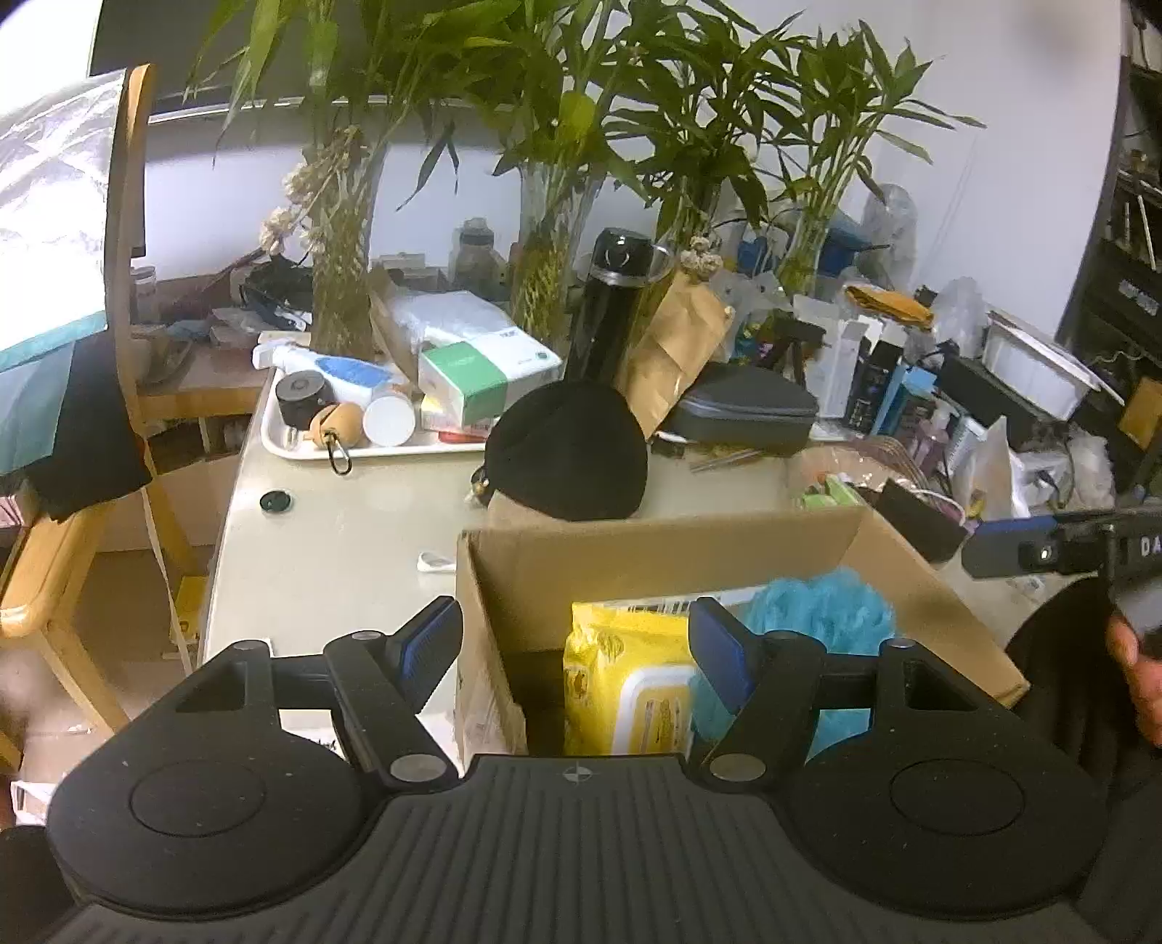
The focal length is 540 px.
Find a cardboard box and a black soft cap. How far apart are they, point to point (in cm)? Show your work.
Cardboard box: pixel (518, 578), depth ~ 24.9 cm
Black soft cap: pixel (566, 450), depth ~ 45.4 cm
Difference in the image plane ~ 7.5 cm
Depth difference = 45.4 - 24.9 = 20.5 cm
Total distance = sqrt(difference in the image plane**2 + depth difference**2) = sqrt(7.5**2 + 20.5**2) = 21.8 cm
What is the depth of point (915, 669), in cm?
8.2
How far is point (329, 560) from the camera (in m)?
0.414
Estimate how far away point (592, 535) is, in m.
0.252
